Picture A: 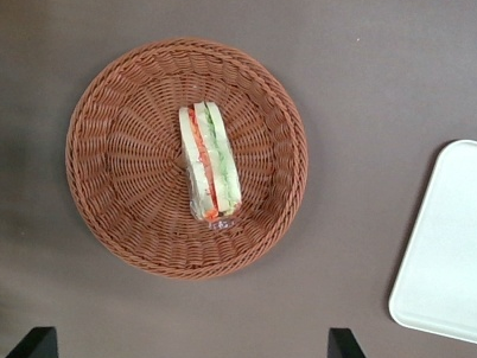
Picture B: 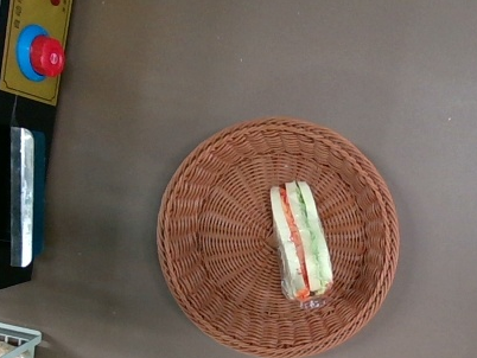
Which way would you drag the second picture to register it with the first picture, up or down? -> up
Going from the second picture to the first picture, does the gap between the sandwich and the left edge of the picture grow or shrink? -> shrink
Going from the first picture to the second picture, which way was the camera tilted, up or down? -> up
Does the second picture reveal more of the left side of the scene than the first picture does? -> yes
